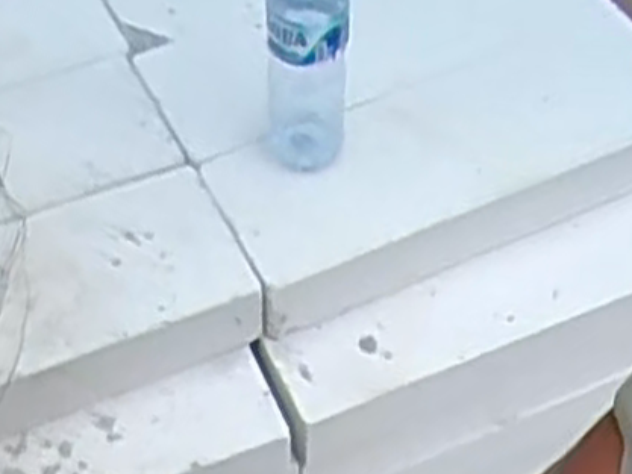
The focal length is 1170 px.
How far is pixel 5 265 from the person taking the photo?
1.211 m

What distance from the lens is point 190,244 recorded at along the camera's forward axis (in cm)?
123.1

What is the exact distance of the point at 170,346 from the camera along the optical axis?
1220mm

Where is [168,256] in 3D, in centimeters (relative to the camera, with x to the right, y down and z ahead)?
(-15.5, 2.1, 122.9)

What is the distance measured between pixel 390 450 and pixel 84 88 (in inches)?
21.98

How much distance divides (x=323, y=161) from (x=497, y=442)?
43.8 centimetres

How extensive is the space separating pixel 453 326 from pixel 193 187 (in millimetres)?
328

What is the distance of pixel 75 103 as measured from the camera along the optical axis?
1320 mm

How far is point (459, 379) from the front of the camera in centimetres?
132.6

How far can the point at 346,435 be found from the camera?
1295 millimetres

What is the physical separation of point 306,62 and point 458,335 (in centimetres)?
35.3

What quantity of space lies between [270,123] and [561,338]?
0.410 m

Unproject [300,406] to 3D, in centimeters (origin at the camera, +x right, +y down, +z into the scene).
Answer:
(-1.6, 18.1, 124.3)

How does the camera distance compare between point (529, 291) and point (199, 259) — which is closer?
point (199, 259)

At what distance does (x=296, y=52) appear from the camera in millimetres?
1146

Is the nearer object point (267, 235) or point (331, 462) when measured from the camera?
point (267, 235)

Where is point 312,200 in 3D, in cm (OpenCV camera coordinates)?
(-0.3, -4.1, 131.9)

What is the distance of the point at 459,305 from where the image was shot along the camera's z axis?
132.2 cm

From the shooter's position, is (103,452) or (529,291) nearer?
(103,452)

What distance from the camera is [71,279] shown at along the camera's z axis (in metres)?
1.208

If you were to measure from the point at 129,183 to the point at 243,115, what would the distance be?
0.145 m
